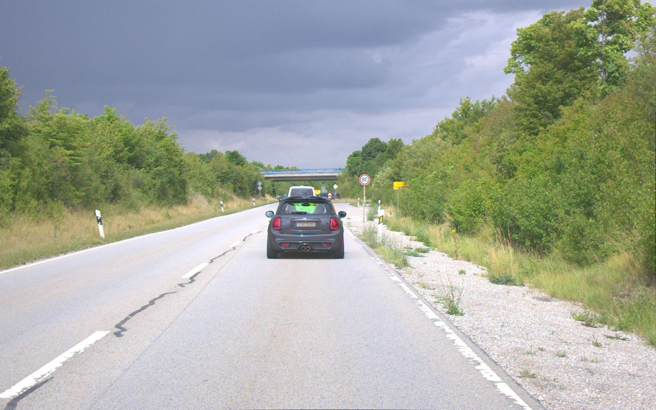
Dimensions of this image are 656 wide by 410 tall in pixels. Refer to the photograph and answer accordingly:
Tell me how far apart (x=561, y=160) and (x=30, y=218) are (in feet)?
65.5

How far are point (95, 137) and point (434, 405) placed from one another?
181 feet

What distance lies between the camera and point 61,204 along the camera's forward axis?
151ft

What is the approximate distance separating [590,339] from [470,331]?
161 cm

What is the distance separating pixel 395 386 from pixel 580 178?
20330mm

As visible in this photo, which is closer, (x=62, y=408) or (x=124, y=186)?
(x=62, y=408)

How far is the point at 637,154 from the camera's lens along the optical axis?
87.1 feet

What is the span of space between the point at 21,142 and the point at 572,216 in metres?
29.8

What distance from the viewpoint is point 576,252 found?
24.0 m

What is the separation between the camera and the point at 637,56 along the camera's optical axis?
40068mm

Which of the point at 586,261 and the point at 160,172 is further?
the point at 160,172

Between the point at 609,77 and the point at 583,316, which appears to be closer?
the point at 583,316

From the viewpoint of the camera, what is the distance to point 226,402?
27.9 feet

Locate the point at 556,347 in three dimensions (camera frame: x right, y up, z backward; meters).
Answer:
(2.47, -1.56, -12.55)

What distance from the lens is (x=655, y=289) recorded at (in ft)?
56.1

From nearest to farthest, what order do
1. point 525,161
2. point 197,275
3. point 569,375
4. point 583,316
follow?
1. point 569,375
2. point 583,316
3. point 197,275
4. point 525,161

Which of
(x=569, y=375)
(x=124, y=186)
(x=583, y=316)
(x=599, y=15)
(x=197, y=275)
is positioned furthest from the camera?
(x=124, y=186)

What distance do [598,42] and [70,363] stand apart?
33.8m

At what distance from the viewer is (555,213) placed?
85.0 feet

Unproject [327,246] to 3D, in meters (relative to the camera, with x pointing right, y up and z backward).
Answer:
(0.04, -0.96, -24.98)

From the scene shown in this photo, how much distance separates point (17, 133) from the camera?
43.5 meters

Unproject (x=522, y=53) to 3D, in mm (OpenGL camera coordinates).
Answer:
(8870, 6596, -52686)

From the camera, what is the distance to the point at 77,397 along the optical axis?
8.67 meters
